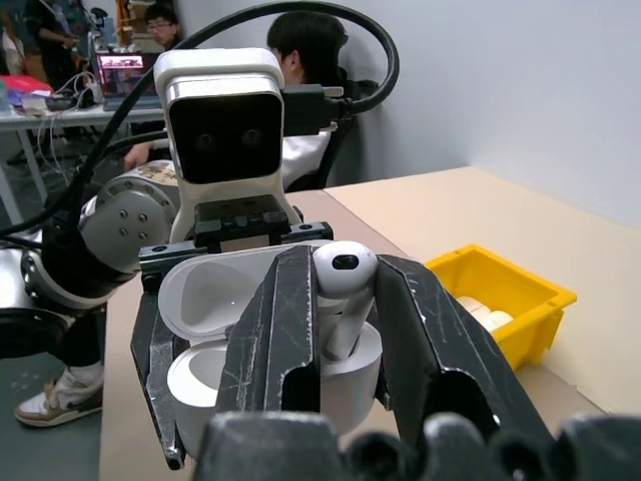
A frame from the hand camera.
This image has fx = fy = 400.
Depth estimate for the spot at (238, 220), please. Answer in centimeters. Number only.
15.5

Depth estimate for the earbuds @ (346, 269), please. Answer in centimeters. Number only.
9.1

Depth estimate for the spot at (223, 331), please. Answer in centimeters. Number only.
10.3

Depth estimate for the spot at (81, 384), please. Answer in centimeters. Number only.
115.3

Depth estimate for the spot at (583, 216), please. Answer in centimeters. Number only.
67.2

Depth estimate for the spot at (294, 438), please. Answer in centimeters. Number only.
4.5

